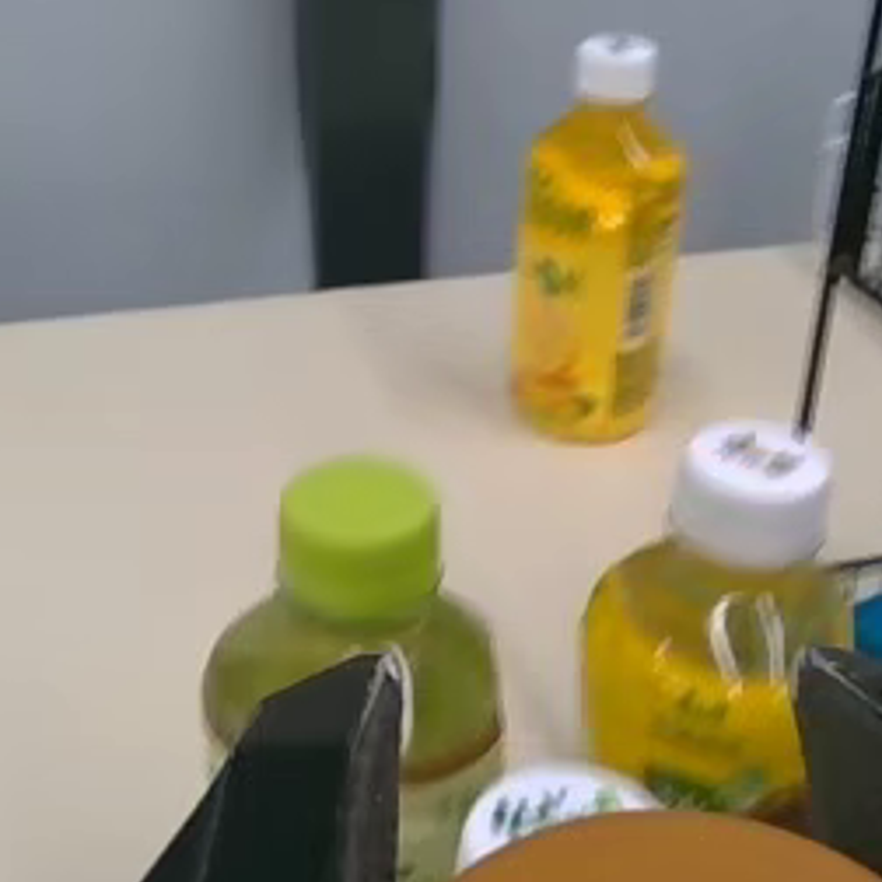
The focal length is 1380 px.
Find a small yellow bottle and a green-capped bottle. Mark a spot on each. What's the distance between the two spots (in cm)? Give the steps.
Small yellow bottle: pixel (596, 246), depth ≈ 52.7 cm
Green-capped bottle: pixel (362, 544), depth ≈ 24.1 cm
Gap in the image plane ≈ 13.4 cm
Depth gap = 52.7 - 24.1 = 28.6 cm
Distance = √(gap in the image plane² + depth gap²) = √(13.4² + 28.6²) = 31.6 cm
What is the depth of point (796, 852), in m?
0.07
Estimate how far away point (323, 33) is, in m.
0.75
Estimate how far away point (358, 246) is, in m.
0.83
